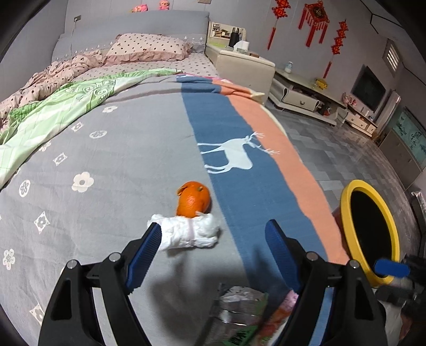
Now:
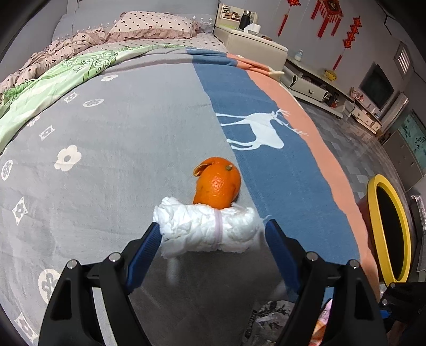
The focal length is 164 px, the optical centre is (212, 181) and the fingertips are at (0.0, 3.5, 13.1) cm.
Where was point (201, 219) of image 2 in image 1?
[179, 225]
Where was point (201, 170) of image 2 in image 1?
[181, 191]
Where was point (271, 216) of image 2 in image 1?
[235, 222]
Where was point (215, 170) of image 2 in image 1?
[190, 191]
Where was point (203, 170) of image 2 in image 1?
[182, 191]
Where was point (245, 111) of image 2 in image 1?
[222, 139]
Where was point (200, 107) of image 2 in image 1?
[185, 138]
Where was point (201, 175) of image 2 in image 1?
[181, 195]
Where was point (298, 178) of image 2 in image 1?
[263, 192]
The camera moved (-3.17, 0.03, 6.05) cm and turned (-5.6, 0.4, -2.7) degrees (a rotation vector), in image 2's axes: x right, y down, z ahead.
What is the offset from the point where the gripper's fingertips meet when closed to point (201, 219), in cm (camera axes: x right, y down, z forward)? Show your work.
In image 1: (179, 225)
Lens distortion: too large to triangulate
Estimated depth ≈ 11.1 cm
Right of the camera = (x − centre x) × depth ÷ focal length = (201 − 212) × 11.1 ÷ 164 = -0.7 cm
Down from the camera = (y − centre y) × depth ÷ focal length = (219 − 181) × 11.1 ÷ 164 = 2.6 cm
Offset = (right, down, depth) − fingertips = (-0.7, 2.6, 11.1) − (0.0, 3.5, 13.1) = (-0.7, -0.9, -2.0) cm
Between the fingers? maybe
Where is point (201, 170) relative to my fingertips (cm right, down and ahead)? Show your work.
In image 1: (181, 191)
Lens distortion: small
With the camera's turn undone = (181, 191) rotated by (5.6, -0.4, 2.7) degrees = (180, 173)
Shift in x = 180 − 201 = -21 px
Pixels from centre = 180 − 212 = -32 px
Depth = (focal length × move right − pixels from centre × move ahead) ÷ shift = (164 × (-3.17) − (-32) × 6.05) ÷ (-21) = (-519.88 − (-193.6)) ÷ (-21) = -326.28 ÷ (-21) = 15.5 cm
Right of the camera = (x − centre x) × depth ÷ focal length = (201 − 212) × 15.5 ÷ 164 = -1.0 cm
Down from the camera = (y − centre y) × depth ÷ focal length = (170 − 181) × 15.5 ÷ 164 = -1.0 cm
Offset = (right, down, depth) − fingertips = (-1.0, -1.0, 15.5) − (0.0, 3.5, 13.1) = (-1.0, -4.5, 2.4) cm
Between the fingers? no
